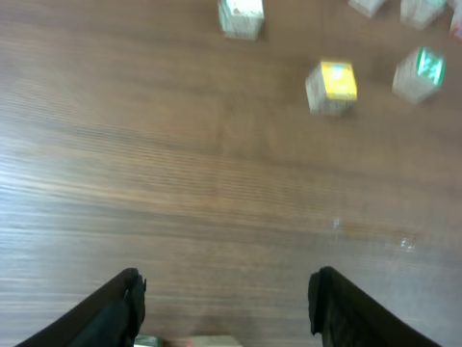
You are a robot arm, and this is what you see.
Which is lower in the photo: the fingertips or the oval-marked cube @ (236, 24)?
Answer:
the fingertips
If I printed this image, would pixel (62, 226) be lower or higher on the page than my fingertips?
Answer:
higher
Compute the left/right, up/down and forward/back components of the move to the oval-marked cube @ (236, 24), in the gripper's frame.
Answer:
right by 0.1 in, then up by 2.7 in, then forward by 9.3 in
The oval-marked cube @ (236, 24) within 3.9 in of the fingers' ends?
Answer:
no
